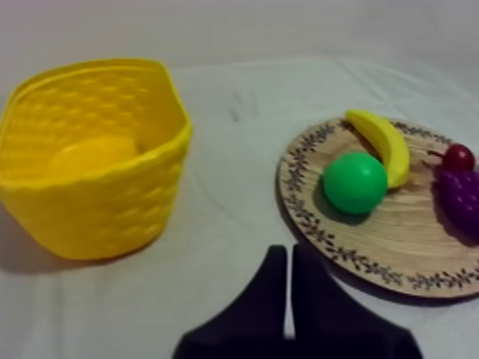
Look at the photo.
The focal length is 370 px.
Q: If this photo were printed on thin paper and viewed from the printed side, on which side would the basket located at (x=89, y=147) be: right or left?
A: left
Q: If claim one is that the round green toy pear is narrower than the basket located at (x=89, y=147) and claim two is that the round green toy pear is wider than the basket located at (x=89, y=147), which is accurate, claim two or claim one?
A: claim one
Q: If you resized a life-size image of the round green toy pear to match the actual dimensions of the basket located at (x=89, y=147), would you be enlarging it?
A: yes
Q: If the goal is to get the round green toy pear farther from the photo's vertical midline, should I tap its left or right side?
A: left
